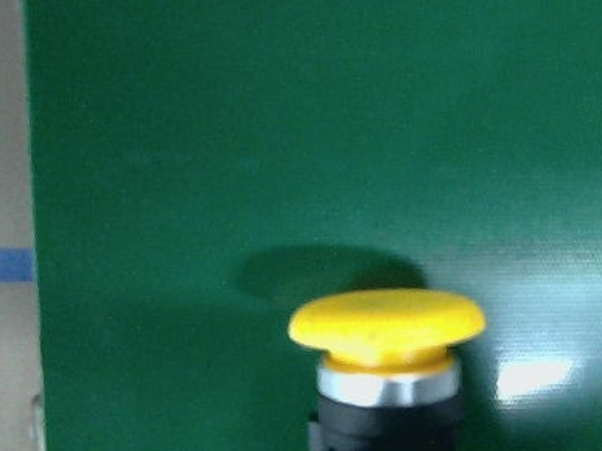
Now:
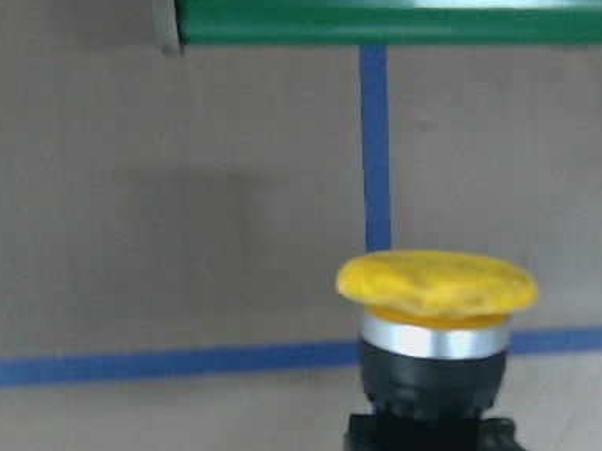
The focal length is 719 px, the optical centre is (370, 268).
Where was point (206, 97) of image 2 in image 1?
out of view
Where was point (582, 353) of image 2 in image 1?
out of view
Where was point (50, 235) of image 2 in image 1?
out of view
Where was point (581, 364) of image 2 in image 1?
out of view
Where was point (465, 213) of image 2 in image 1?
out of view
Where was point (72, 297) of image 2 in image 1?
out of view
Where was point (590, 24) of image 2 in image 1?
out of view
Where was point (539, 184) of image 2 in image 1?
out of view
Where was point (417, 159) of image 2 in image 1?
out of view
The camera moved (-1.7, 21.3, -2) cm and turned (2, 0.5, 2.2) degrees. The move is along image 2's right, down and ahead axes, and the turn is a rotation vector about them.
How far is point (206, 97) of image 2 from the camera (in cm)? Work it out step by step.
In image 1: out of view, so can't triangulate
Estimated depth: about 25.4 cm
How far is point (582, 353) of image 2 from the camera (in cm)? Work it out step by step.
In image 1: out of view, so can't triangulate
Estimated depth: about 28.8 cm
